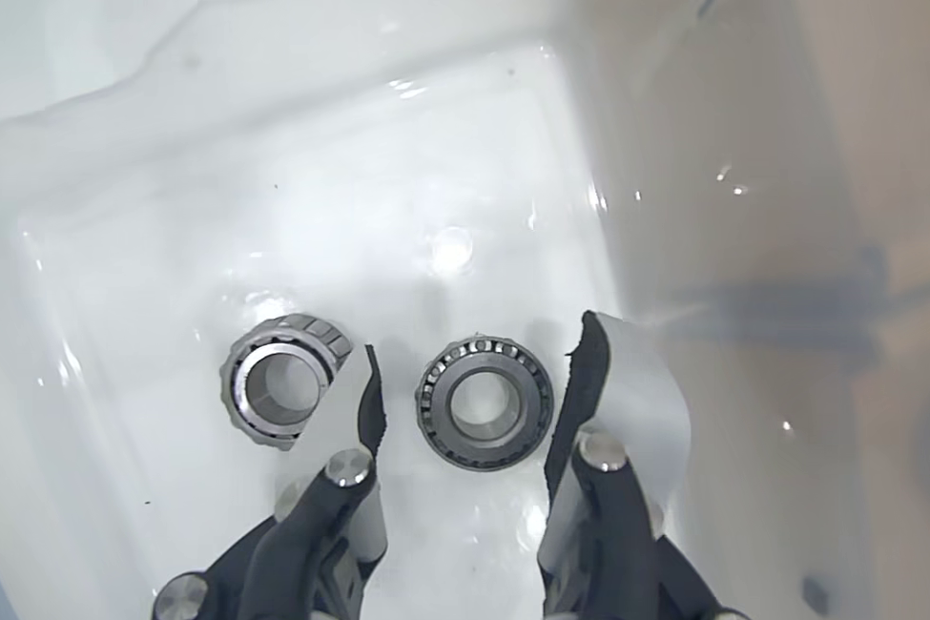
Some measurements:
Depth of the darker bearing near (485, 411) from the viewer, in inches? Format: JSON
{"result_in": 5.2}

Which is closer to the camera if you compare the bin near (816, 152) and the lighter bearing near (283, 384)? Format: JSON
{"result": "bin"}

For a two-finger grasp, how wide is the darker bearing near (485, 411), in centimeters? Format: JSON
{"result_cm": 3.9}

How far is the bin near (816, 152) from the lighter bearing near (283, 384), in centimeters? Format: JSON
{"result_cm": 13.0}

